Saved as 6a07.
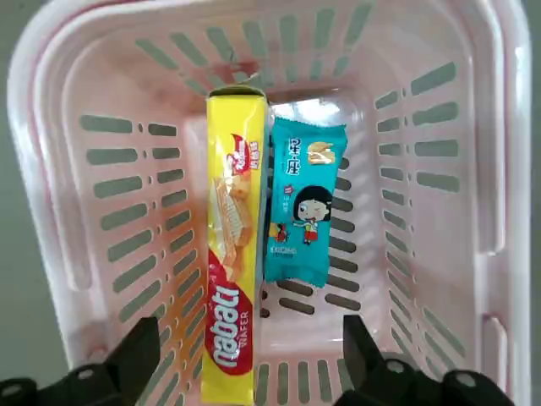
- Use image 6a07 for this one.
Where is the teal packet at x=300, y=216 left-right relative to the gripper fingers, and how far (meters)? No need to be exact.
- Just about 0.03 metres right.
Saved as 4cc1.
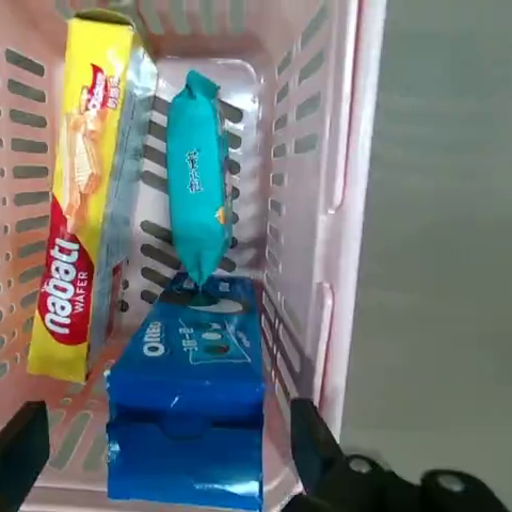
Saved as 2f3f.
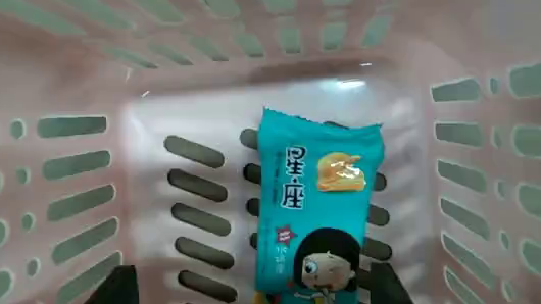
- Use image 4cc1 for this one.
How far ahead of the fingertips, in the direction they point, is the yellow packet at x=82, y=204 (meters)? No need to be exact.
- I'd say 0.07 metres.
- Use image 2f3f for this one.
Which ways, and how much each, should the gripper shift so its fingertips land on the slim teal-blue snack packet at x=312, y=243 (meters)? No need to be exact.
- That's 0.02 metres right, 0.00 metres up and 0.01 metres forward.
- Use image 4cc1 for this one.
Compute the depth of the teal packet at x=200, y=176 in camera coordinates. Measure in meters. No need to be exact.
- 0.26 metres, roughly.
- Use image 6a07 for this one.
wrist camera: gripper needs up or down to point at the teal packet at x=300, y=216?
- Go up.
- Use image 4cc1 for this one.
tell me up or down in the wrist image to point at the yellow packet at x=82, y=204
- Go up to aim at the yellow packet at x=82, y=204.
